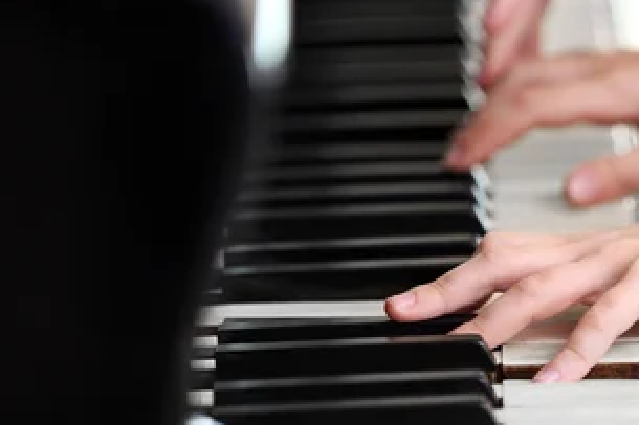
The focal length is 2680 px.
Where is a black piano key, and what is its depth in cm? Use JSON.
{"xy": [359, 417], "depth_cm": 85.6}
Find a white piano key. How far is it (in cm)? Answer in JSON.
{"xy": [577, 392], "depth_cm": 88.8}
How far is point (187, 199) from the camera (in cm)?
66.8
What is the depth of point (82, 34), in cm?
65.7
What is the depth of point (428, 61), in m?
1.116
